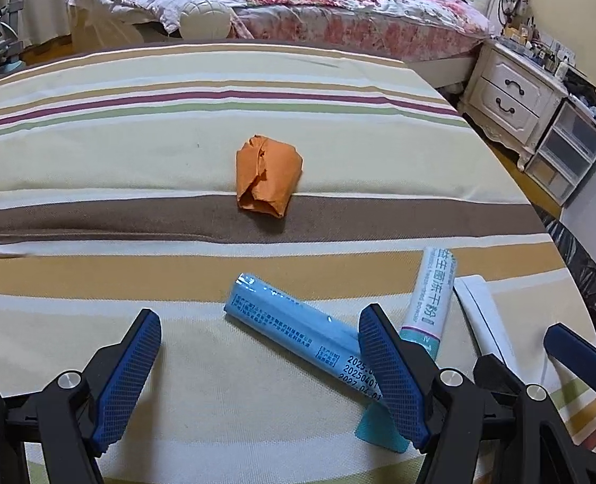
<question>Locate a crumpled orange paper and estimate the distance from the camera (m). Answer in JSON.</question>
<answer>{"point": [267, 177], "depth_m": 0.160}</answer>
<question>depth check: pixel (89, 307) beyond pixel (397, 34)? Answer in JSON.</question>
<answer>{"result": false}</answer>
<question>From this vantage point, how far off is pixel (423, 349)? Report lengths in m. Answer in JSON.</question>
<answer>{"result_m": 0.092}</answer>
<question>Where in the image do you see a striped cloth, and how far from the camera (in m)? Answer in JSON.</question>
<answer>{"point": [42, 287], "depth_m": 0.115}</answer>
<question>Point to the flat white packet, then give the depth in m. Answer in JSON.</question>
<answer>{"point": [483, 319], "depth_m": 0.142}</answer>
